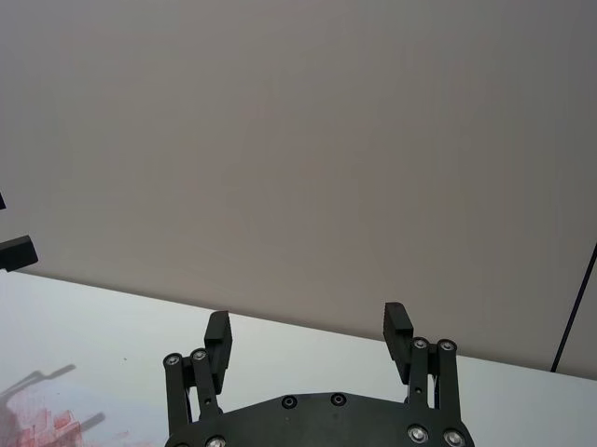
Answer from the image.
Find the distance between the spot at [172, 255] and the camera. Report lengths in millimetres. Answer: 480mm
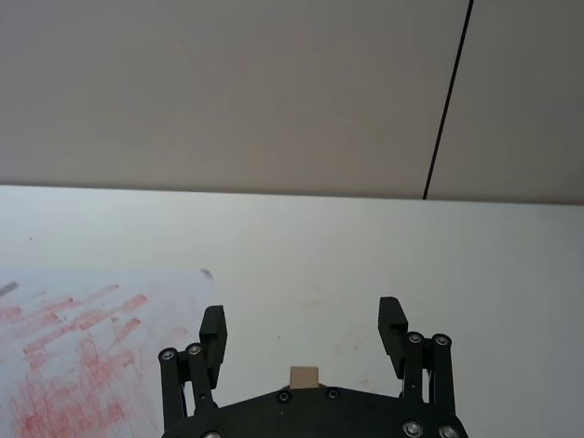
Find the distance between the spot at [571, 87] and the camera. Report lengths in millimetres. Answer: 365mm
